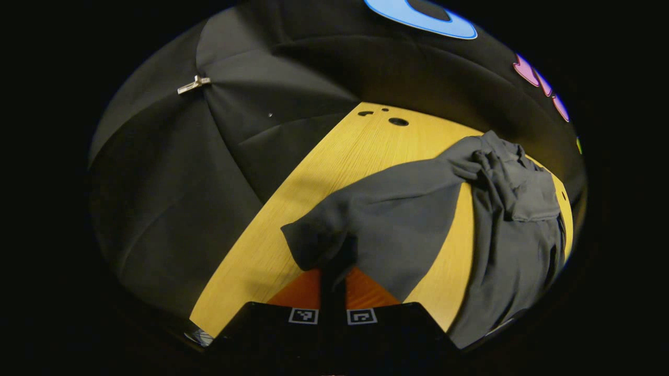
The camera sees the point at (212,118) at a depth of 344 mm.
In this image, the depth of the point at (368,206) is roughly 195 mm.
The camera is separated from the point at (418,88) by 337 mm.
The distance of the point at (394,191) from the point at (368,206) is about 44 mm.
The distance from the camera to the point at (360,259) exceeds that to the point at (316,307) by 80 mm.
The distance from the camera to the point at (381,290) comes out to 90 mm.
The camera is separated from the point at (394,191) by 207 mm.
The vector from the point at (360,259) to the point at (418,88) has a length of 491 mm.
